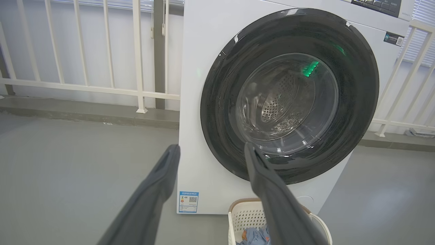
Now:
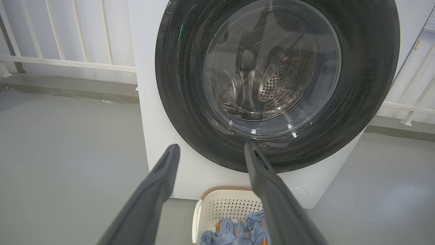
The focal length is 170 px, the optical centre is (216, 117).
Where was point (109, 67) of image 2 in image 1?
[111, 90]
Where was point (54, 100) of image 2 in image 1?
[52, 124]
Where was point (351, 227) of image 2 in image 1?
[350, 227]
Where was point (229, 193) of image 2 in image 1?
[249, 205]
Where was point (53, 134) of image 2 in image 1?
[59, 159]
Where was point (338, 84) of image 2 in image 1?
[336, 111]
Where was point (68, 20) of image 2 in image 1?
[72, 45]
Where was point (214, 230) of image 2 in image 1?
[240, 240]
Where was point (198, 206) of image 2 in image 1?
[230, 220]
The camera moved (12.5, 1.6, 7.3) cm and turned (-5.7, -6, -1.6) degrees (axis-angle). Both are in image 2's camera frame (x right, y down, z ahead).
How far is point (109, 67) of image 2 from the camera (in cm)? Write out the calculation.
Same point in image 1: (111, 90)
Lens distortion: small
Corrected for the turn = (111, 90) rotated by (5.7, 6, 1.6) degrees = (133, 72)
Disparity in x = 133 - 109 = 24 px
Pixels from centre = 133 - 216 = -83 px
Depth = (focal length × move right - pixels from centre × move ahead) / disparity = (170 × 12.5 - (-83) × 7.3) / 24 = (2125 - (-605.9)) / 24 = 2730.9 / 24 = 113.8 cm
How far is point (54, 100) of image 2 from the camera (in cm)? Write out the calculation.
Same point in image 1: (52, 124)
Lens distortion: too large to triangulate
Estimated depth ≈ 106.8 cm
